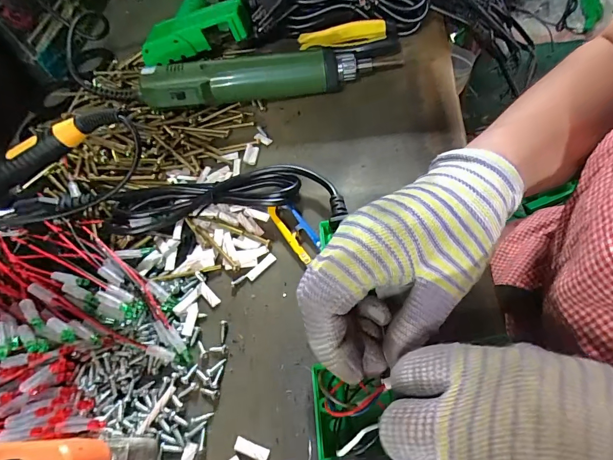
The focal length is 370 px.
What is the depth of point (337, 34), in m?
0.396
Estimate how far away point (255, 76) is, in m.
0.344
